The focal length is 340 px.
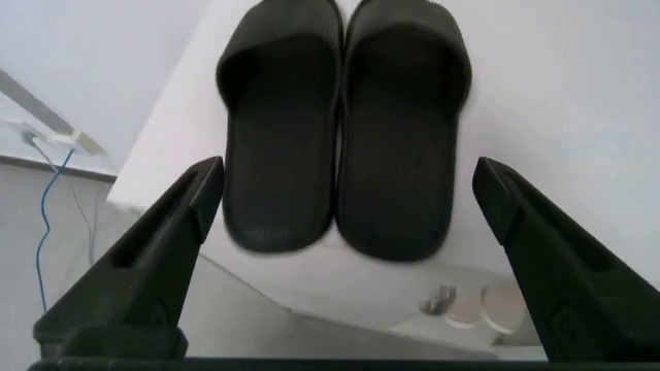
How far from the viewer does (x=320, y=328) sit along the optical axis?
2.489ft

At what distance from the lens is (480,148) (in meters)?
0.226

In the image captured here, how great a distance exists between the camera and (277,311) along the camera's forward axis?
0.787m

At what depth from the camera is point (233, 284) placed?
82.4 cm

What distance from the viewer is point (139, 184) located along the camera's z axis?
242 millimetres

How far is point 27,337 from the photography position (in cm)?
84.7

